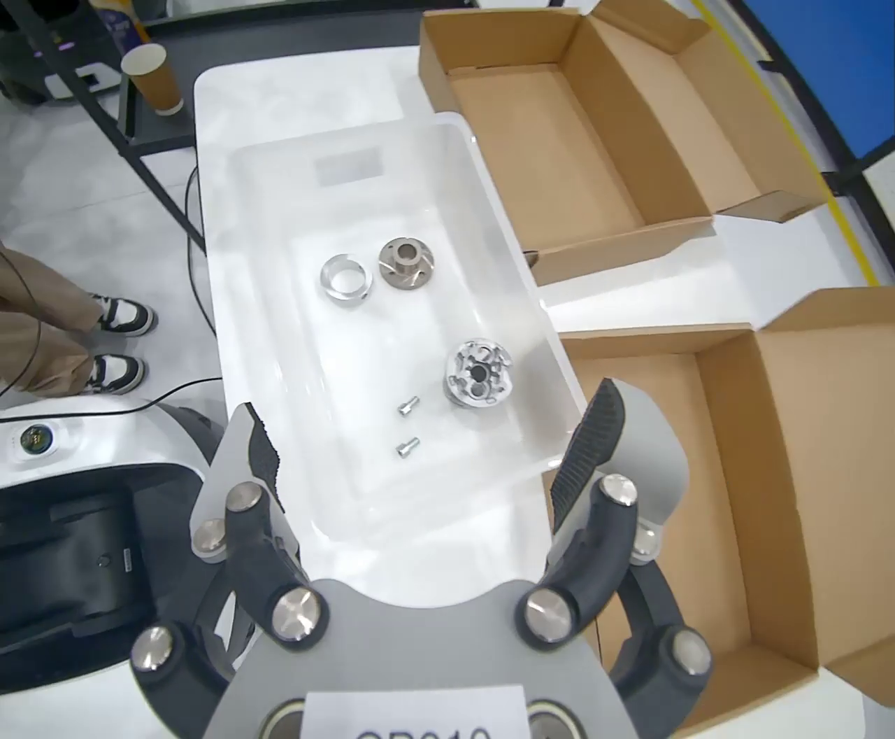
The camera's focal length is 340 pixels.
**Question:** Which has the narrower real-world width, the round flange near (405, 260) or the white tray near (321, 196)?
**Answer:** round flange

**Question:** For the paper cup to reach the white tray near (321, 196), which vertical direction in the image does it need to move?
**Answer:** down

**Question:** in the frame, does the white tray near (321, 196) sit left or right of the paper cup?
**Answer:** right

